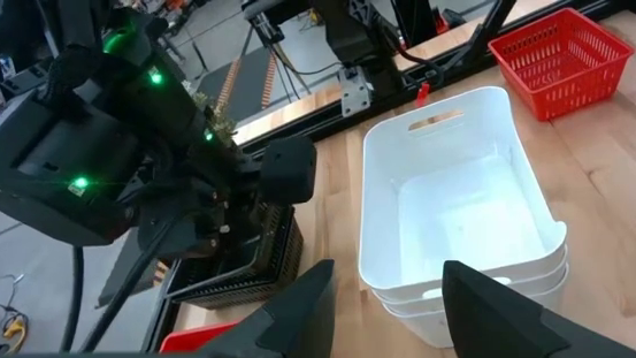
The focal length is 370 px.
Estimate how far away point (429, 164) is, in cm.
41.4
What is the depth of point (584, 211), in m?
0.361
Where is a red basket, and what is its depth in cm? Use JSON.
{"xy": [561, 58], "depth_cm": 52.1}
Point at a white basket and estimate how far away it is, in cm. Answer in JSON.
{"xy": [457, 206], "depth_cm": 40.5}
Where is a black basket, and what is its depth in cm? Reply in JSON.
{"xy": [244, 286], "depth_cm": 41.9}
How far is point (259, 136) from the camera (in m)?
0.718
